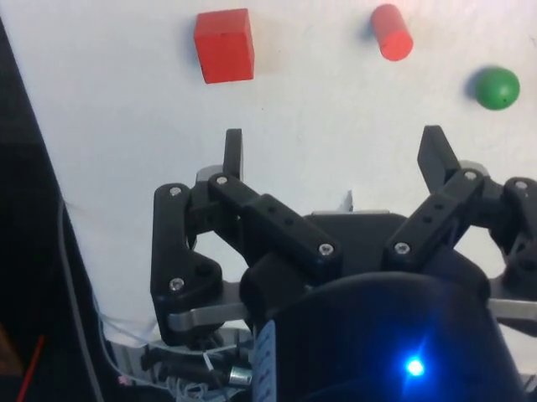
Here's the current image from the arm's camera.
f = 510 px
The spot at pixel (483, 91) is 24 mm above the table.
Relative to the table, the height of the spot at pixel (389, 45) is 61 mm.
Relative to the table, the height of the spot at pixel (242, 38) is 52 mm.
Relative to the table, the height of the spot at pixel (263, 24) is 0 mm.
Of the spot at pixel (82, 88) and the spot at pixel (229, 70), the spot at pixel (229, 70) is higher.
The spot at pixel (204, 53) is 51 mm above the table.
